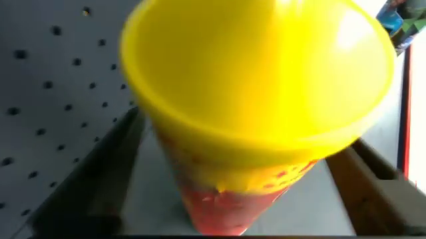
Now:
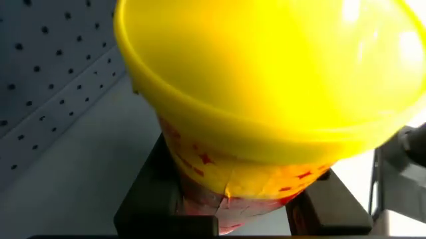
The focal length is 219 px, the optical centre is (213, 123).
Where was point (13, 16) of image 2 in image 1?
[61, 76]
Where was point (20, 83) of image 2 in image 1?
[66, 140]
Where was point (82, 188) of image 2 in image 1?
out of view
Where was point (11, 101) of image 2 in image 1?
[57, 160]
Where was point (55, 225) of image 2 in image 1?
out of view
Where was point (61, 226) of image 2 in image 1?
out of view
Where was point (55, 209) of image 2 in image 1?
out of view
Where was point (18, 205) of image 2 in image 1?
out of view
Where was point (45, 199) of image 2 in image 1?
out of view
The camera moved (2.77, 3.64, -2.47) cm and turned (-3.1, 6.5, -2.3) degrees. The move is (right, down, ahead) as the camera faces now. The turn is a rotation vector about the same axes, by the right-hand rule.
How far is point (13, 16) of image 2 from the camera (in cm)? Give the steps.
Same point in image 1: (61, 76)
Lens distortion: small
Corrected for the turn = (61, 76) rotated by (3.1, -6.5, 2.3) degrees = (21, 51)
Parallax in y = 51 - 16 = 35 px
Pixels from centre = 51 - 123 = -72 px
Depth = (focal length * move down - pixels from centre * move ahead) / parallax = (219 * 3.64 - (-72) * (-2.47)) / 35 = (797.16 - 177.84) / 35 = 619.32 / 35 = 17.7 cm
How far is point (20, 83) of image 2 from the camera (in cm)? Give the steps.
Same point in image 1: (66, 140)
Lens distortion: small
Corrected for the turn = (66, 140) rotated by (3.1, -6.5, 2.3) degrees = (27, 122)
Parallax in y = 122 - 83 = 39 px
Pixels from centre = 122 - 123 = -1 px
Depth = (focal length * move down - pixels from centre * move ahead) / parallax = (219 * 3.64 - (-1) * (-2.47)) / 39 = (797.16 - 2.47) / 39 = 794.69 / 39 = 20.4 cm
